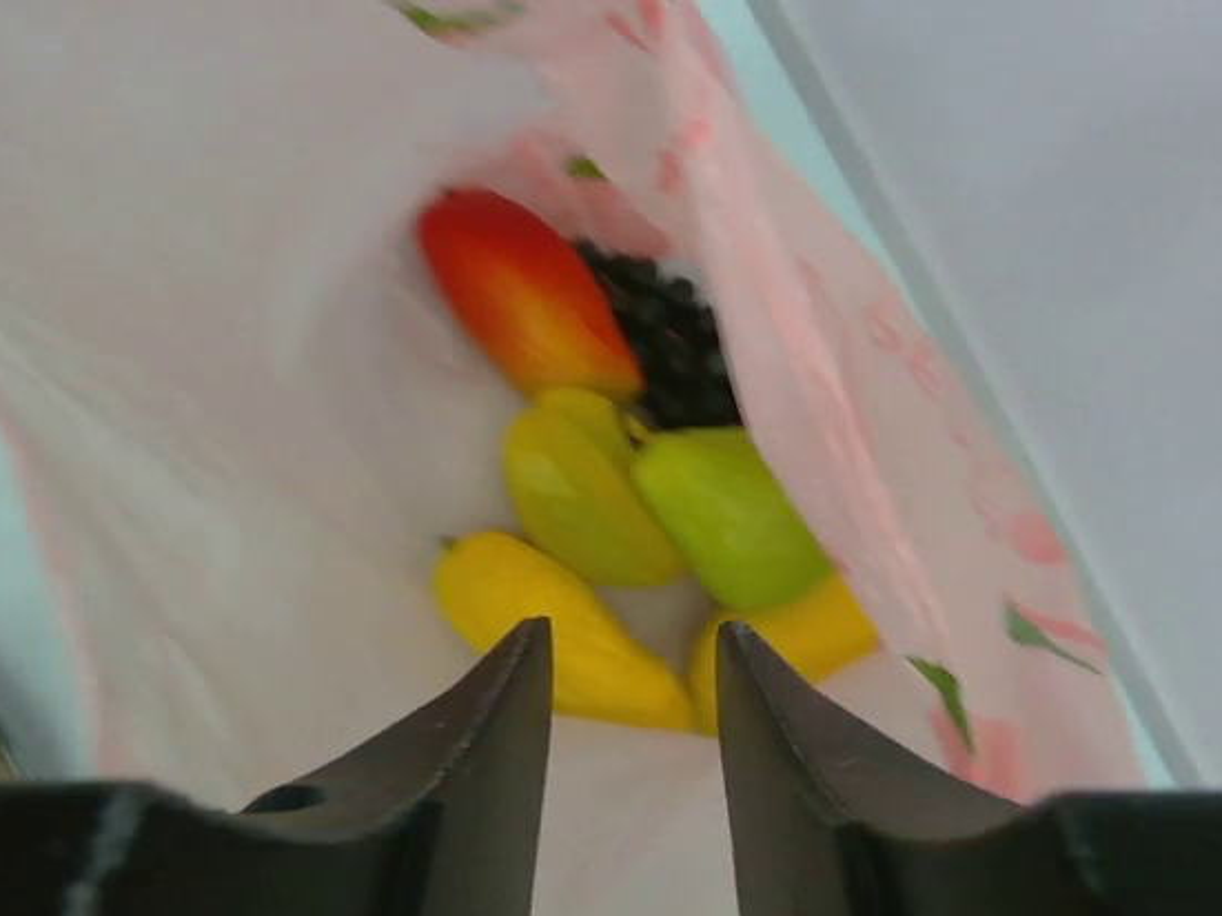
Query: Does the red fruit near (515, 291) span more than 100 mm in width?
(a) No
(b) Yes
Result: (a)
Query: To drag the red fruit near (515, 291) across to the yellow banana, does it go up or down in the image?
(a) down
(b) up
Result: (a)
